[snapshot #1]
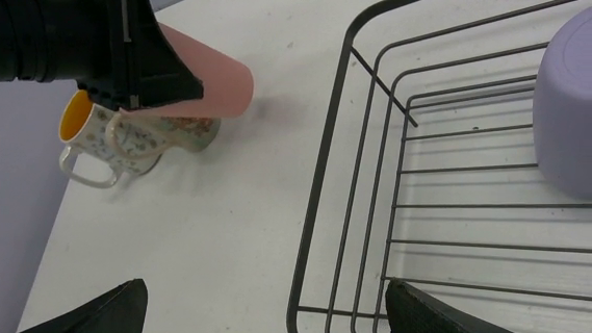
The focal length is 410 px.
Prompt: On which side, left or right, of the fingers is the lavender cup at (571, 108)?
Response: right

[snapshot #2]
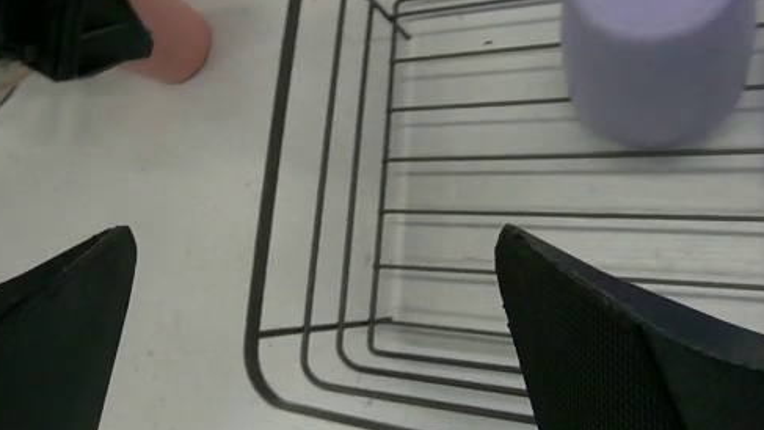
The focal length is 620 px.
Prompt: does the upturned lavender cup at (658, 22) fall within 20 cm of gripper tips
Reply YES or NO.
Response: YES

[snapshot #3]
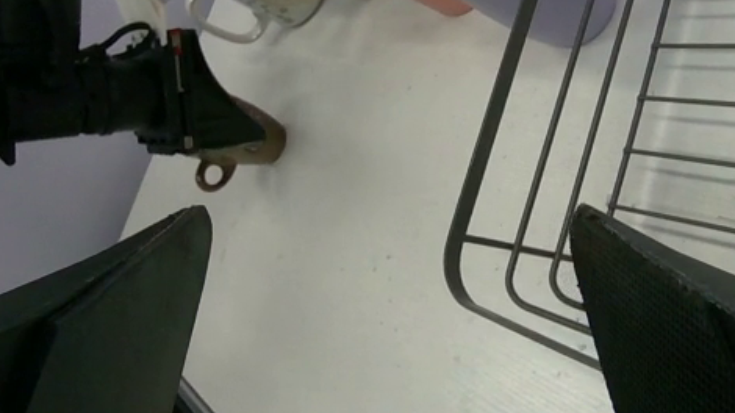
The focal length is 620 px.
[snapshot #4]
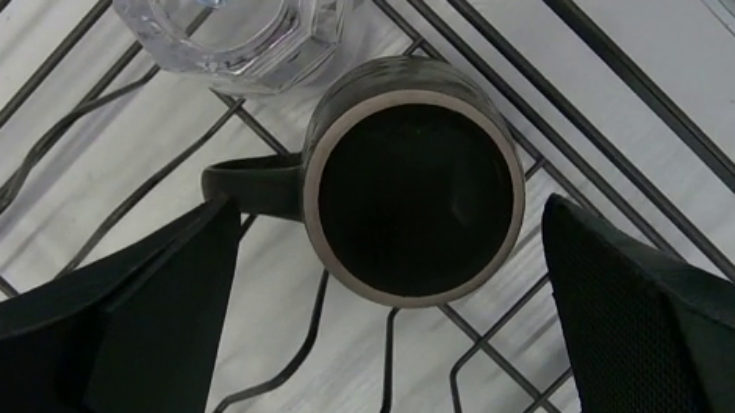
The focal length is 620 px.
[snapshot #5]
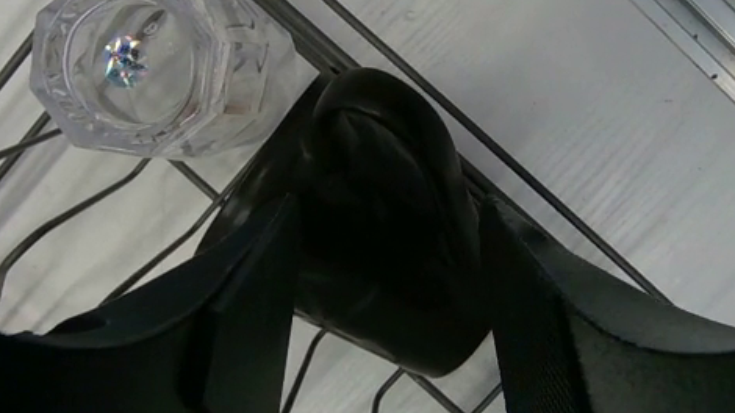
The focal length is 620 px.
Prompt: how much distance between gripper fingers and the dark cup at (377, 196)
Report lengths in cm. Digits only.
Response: 1.1

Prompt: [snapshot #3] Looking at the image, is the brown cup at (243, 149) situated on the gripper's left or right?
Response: left

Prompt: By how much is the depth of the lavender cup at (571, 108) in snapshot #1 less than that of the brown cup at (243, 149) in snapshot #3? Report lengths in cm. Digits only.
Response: 32.0

